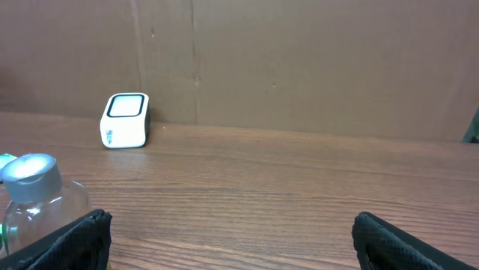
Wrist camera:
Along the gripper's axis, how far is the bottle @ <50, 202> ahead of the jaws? Around 6.9 centimeters forward.
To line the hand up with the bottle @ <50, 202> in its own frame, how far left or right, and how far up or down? Move 13.9 centimeters left and 4.9 centimeters down.
